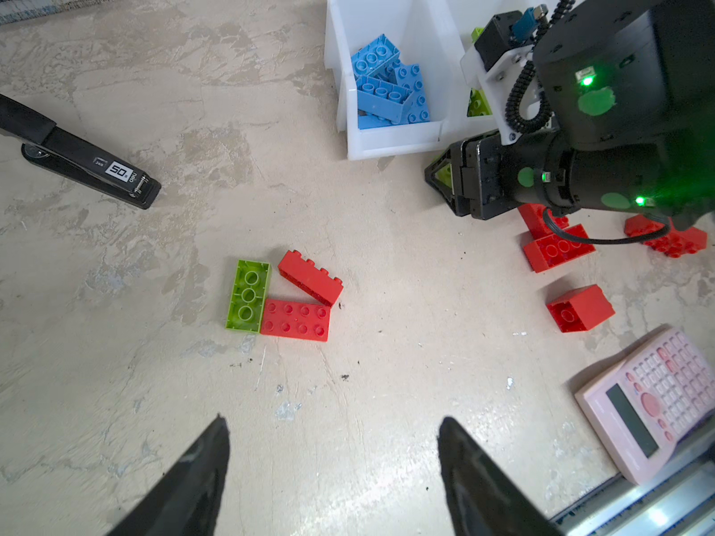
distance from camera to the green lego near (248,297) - 29 cm.
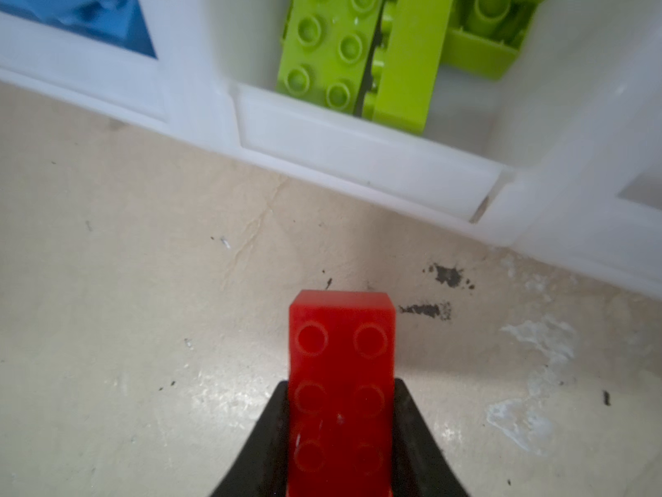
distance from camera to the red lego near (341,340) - 8 cm.
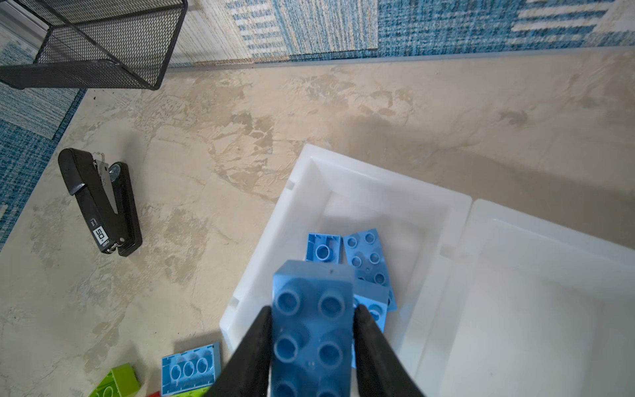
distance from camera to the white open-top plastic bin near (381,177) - 15 cm.
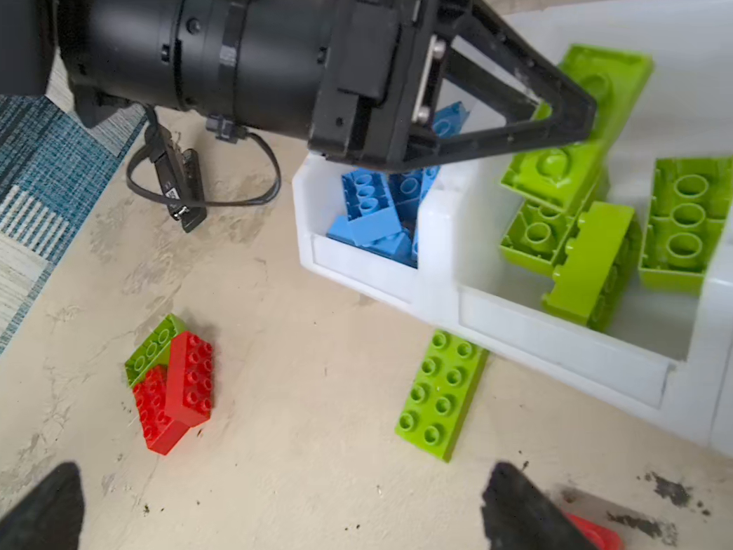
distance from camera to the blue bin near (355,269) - 32 cm.
